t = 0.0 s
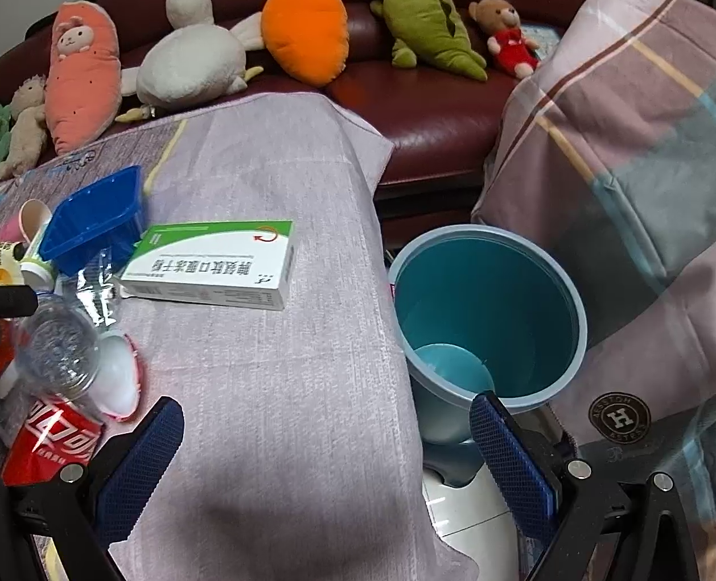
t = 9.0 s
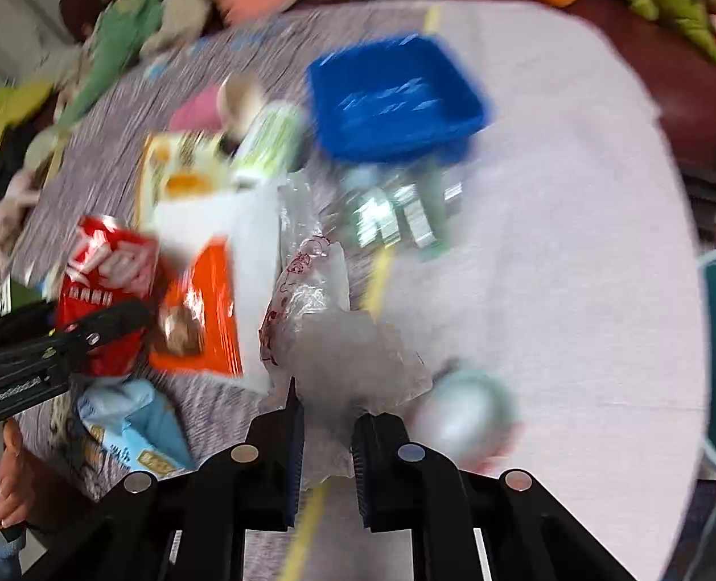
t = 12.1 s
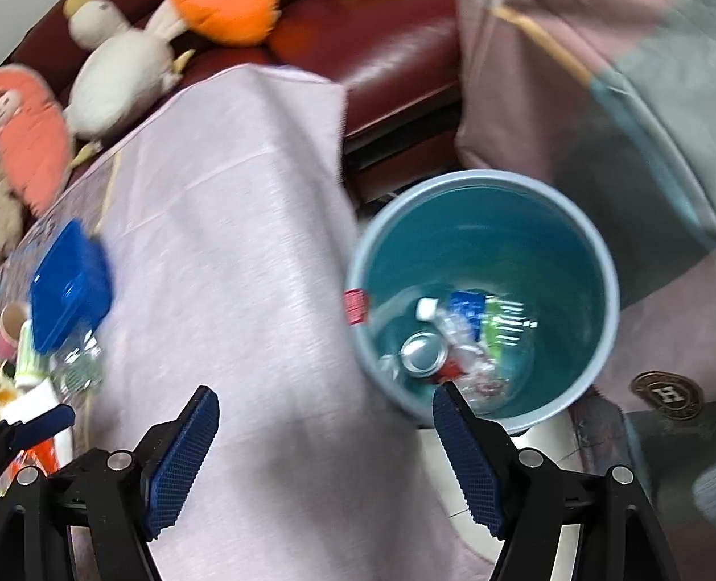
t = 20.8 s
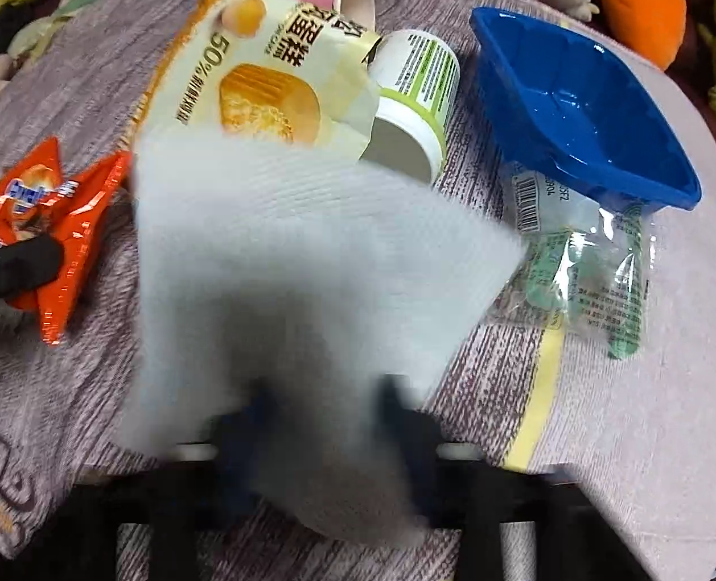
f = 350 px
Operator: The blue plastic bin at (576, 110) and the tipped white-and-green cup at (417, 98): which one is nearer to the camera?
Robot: The tipped white-and-green cup, I think.
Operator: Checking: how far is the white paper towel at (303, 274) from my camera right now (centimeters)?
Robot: 11 cm, roughly.
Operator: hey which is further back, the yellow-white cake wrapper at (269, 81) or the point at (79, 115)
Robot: the point at (79, 115)
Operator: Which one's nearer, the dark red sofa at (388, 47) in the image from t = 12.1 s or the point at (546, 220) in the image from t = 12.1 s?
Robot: It's the point at (546, 220) in the image from t = 12.1 s.
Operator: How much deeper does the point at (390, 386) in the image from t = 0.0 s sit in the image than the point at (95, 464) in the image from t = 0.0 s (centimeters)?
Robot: Just about 18 cm.
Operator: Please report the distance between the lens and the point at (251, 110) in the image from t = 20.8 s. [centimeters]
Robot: It's about 11 cm away.
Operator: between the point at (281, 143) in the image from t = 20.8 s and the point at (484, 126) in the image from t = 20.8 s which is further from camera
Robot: The point at (484, 126) in the image from t = 20.8 s is further away.
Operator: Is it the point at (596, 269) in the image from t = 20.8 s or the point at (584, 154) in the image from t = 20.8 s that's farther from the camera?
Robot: The more distant is the point at (584, 154) in the image from t = 20.8 s.
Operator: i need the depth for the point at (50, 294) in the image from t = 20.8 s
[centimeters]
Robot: That's 10 cm.
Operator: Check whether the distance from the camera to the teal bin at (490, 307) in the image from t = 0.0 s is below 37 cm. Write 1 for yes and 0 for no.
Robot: 0
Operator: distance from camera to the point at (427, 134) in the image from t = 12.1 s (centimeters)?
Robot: 60 cm.
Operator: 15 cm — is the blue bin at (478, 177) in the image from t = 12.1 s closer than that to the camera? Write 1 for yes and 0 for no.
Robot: 0
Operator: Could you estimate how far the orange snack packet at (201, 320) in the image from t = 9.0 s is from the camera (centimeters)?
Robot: The camera is 18 cm from the orange snack packet at (201, 320) in the image from t = 9.0 s.
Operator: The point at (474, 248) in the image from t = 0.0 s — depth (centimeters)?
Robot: Close to 43 cm.
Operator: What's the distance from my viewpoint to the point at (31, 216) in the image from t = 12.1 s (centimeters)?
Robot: Its depth is about 68 cm.
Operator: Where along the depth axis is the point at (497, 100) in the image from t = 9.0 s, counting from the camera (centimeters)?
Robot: 27 cm from the camera.
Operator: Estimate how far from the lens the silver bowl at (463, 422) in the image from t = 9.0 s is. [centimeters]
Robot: About 18 cm.
